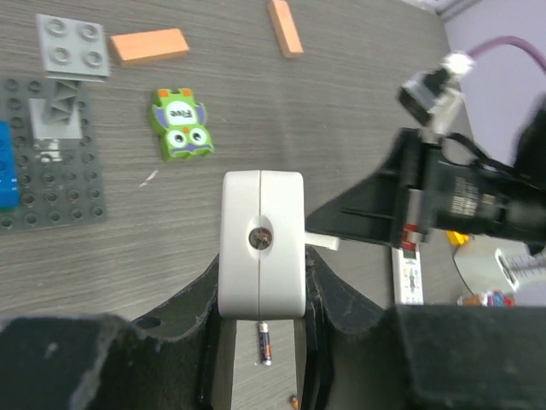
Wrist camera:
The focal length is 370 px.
Measured from the camera, the closer of the point at (x=34, y=251) and the point at (x=198, y=268) is the point at (x=34, y=251).
Measured from the camera, the point at (x=515, y=172) is 274 mm away.
In camera coordinates, the point at (x=8, y=204) has a depth of 259 mm.
In this photo, of the point at (x=216, y=43) and the point at (x=354, y=202), the one closer to the camera is the point at (x=354, y=202).
The z-distance from the camera to the point at (x=450, y=90) is 307 mm.
